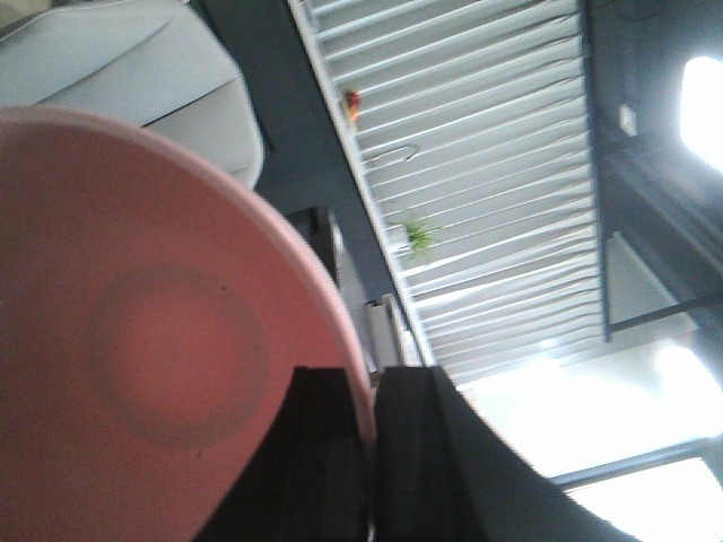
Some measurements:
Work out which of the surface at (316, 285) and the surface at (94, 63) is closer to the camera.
the surface at (316, 285)
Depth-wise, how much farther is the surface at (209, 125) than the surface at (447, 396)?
109.4 cm
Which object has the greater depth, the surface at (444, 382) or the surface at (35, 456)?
the surface at (35, 456)
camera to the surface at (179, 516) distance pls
14.8 cm
